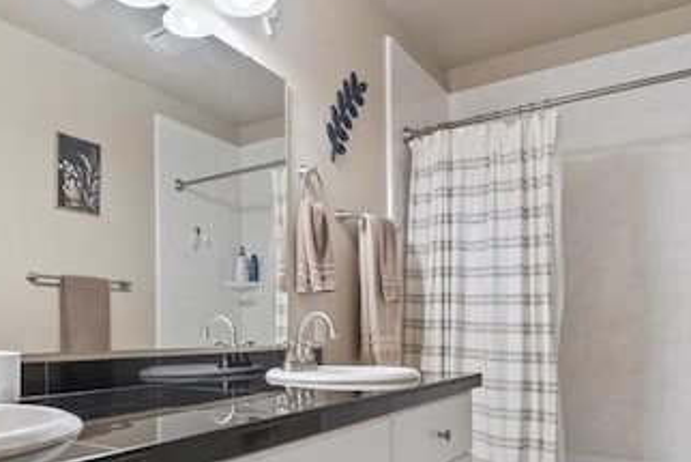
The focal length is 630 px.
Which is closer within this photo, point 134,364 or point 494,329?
point 134,364

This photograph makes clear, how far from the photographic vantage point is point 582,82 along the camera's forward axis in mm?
3507

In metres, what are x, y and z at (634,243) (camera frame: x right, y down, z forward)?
(1.32, 0.09, 3.35)

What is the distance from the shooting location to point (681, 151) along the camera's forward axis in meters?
3.33

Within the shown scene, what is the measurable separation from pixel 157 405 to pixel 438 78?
2908 mm

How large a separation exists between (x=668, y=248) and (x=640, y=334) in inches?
16.2

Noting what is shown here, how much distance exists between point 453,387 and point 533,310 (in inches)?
45.9

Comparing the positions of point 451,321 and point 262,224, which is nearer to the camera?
point 262,224

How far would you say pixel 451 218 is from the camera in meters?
2.96

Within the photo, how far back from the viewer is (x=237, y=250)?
1889mm

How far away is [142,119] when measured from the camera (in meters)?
1.58

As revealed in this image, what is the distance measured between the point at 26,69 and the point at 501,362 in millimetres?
2180

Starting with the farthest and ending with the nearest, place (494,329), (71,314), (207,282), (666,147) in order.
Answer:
(666,147)
(494,329)
(207,282)
(71,314)

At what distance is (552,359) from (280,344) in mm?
1240

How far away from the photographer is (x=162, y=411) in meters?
1.04

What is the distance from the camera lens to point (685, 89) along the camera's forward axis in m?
3.36

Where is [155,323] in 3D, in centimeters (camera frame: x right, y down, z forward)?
(-48, 23, 152)

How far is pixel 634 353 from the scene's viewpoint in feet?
10.7

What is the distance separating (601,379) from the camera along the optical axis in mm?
3313

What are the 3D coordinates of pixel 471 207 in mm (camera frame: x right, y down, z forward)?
(513, -83, 2933)

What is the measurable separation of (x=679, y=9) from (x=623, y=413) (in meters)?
1.86

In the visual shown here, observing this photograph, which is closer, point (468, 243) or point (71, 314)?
point (71, 314)

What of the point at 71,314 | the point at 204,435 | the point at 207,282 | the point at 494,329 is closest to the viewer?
the point at 204,435
